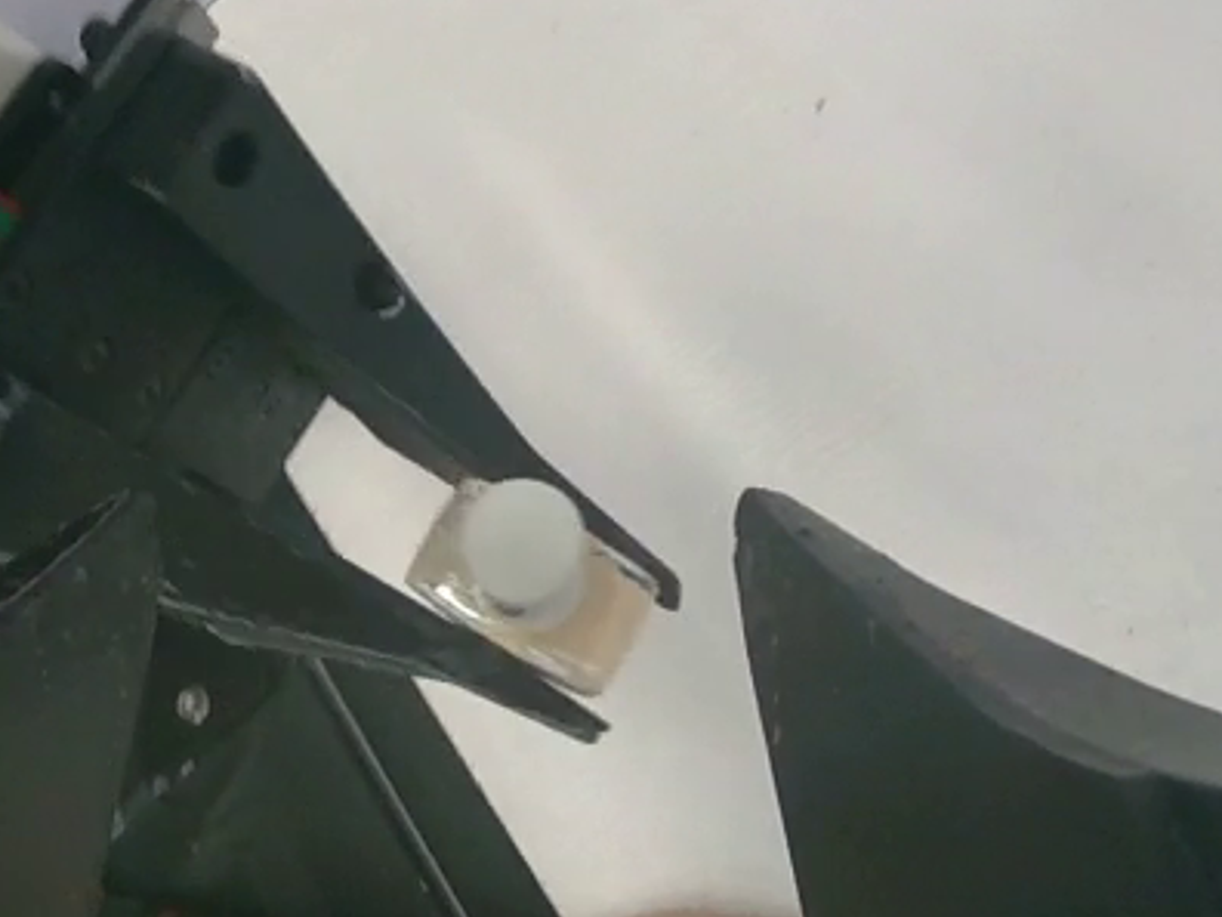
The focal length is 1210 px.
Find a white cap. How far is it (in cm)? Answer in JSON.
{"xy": [526, 548], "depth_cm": 18.8}
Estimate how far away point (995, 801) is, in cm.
7.9
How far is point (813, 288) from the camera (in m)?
0.46
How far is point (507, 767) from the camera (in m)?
0.45
